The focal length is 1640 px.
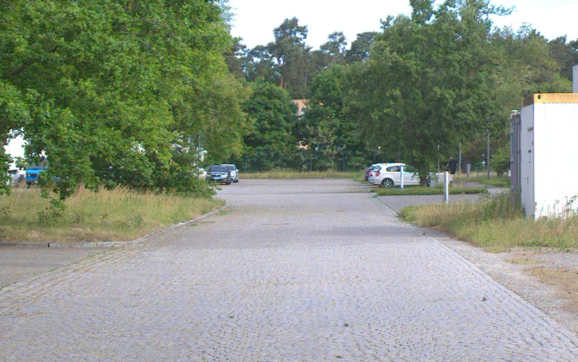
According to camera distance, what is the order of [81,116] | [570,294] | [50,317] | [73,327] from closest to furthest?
[73,327]
[50,317]
[570,294]
[81,116]

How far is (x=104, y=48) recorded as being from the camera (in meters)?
30.9

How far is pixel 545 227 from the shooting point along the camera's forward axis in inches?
1180

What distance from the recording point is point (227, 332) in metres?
14.7

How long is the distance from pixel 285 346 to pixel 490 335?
2027 mm

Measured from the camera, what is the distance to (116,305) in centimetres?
1759

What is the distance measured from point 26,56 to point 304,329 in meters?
16.8

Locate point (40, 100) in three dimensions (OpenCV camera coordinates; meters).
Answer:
(-4.58, -1.48, 30.40)

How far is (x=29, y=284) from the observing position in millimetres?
20543

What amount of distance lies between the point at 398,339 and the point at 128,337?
238cm

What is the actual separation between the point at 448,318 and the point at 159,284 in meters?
5.72

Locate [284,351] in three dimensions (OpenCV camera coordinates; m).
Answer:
(-0.03, 1.36, 13.16)

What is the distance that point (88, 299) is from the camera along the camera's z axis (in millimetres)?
18515

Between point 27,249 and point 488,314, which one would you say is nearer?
point 488,314

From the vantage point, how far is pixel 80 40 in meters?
30.0

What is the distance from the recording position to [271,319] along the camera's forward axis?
1566 cm

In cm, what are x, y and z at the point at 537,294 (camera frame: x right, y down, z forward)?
(280, 127, 1840)

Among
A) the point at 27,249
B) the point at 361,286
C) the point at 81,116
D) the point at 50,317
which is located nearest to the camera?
the point at 50,317

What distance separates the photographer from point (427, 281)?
20543mm

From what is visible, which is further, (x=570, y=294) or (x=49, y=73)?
(x=49, y=73)

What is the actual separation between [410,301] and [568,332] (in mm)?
3328

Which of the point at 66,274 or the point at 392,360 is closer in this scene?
the point at 392,360

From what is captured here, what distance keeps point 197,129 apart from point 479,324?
1865 inches
